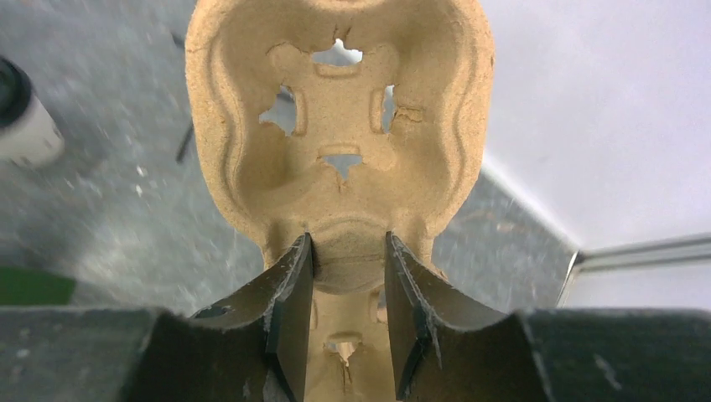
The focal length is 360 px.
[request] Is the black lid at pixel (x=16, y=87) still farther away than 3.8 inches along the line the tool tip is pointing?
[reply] yes
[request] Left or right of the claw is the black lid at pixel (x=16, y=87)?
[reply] I'd say left.
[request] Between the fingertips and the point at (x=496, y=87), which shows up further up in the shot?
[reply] In the shot, the point at (x=496, y=87) appears further up.
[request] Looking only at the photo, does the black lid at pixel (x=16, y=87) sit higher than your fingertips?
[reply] Yes.
